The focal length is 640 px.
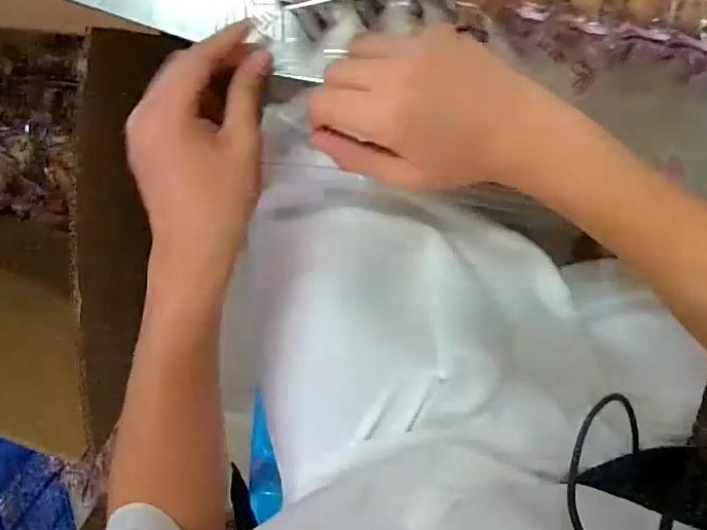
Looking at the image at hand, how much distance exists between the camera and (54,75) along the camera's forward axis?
954 millimetres

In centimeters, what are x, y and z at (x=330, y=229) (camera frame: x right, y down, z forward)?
(-1.8, -2.7, 49.1)

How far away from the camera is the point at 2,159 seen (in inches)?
39.37

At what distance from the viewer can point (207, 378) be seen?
379mm

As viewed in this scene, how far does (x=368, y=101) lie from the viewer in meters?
0.319

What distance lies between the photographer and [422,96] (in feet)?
1.000

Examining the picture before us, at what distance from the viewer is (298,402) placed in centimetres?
51.1

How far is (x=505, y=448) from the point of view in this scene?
469mm

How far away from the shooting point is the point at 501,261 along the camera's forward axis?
50.1 centimetres

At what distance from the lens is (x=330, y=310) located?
1.625ft
